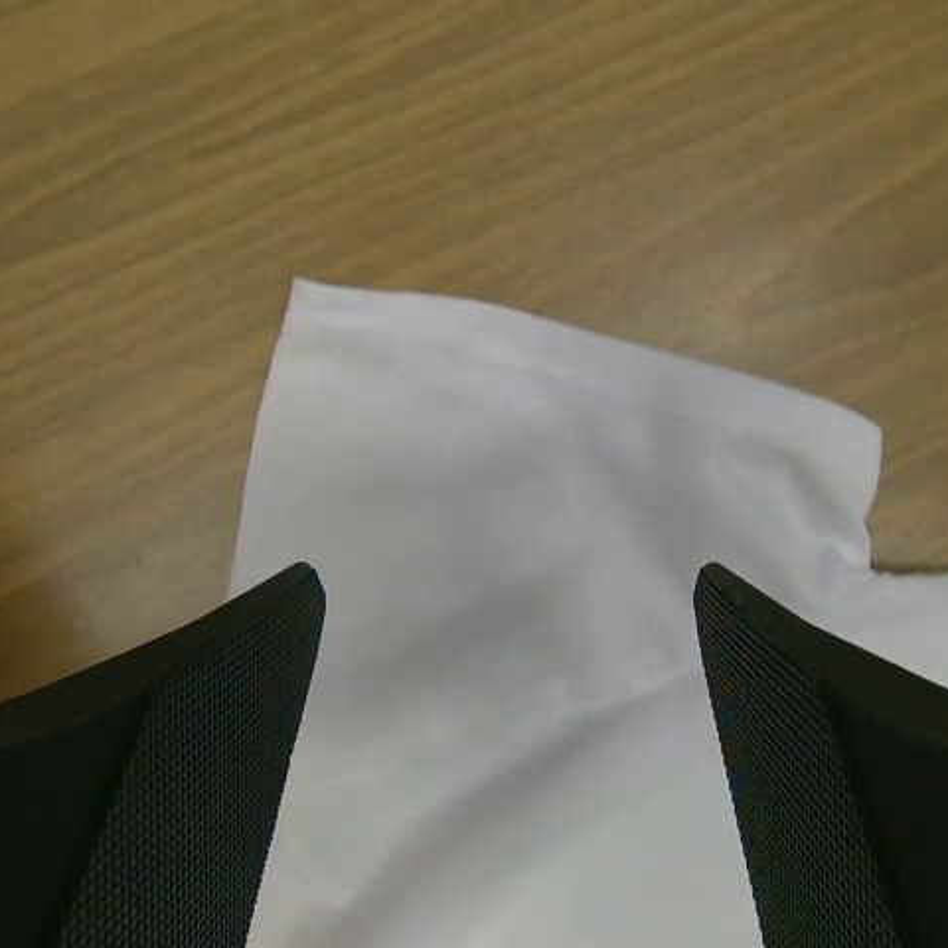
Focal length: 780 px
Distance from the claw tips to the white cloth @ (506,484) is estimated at 6.3 cm.
